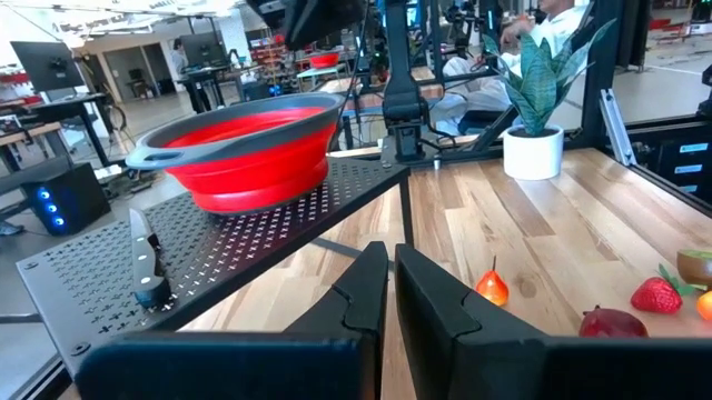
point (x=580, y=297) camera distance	36 cm
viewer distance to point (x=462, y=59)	196 cm
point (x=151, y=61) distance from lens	407 cm
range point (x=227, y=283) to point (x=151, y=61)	475 cm
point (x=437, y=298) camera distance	7 cm
